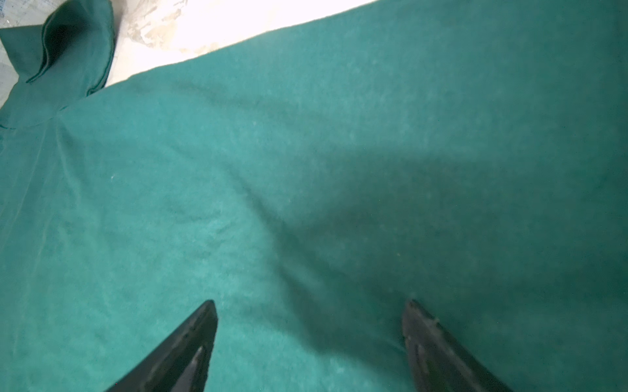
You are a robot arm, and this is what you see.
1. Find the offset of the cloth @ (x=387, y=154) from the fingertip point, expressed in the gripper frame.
Right by 39 mm, up by 54 mm, forward by 44 mm
